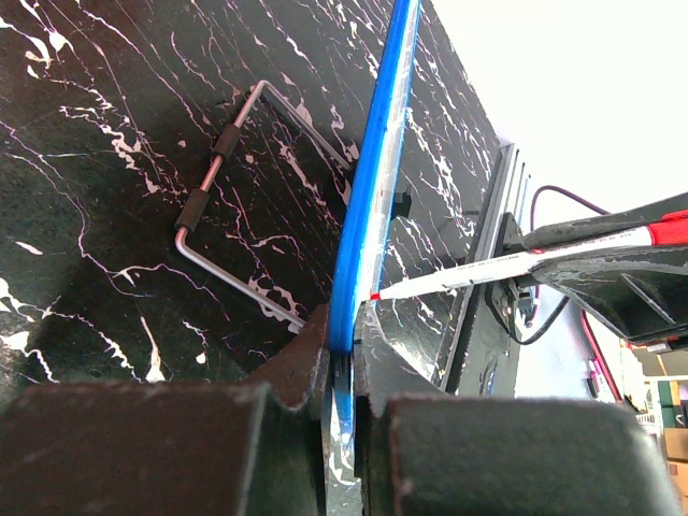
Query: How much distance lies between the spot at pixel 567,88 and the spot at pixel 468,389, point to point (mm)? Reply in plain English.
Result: A straight line from the spot at pixel 567,88 to the spot at pixel 468,389 would be 551 millimetres long.
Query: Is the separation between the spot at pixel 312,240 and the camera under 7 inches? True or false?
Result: False.
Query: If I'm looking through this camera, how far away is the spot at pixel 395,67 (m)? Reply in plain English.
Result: The spot at pixel 395,67 has a depth from the camera of 0.130 metres.
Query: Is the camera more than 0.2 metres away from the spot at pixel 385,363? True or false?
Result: False.
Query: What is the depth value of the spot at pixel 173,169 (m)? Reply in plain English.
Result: Looking through the camera, the spot at pixel 173,169 is about 0.238 metres away.
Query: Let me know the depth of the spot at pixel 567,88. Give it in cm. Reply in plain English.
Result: From where the picture was taken, the spot at pixel 567,88 is about 69.3 centimetres away.
